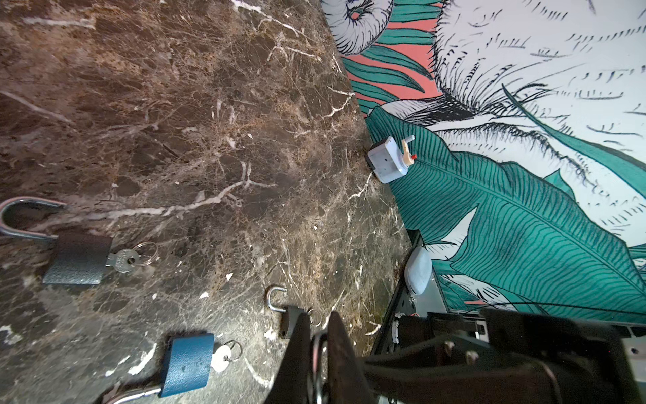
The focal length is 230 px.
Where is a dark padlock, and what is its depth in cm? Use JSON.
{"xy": [81, 251], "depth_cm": 15.6}
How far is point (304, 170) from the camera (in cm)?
36.5
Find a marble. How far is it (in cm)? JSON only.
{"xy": [180, 116], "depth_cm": 23.7}
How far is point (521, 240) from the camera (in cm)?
55.1
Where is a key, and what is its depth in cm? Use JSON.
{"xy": [126, 257], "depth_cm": 17.8}
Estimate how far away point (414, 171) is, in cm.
62.7
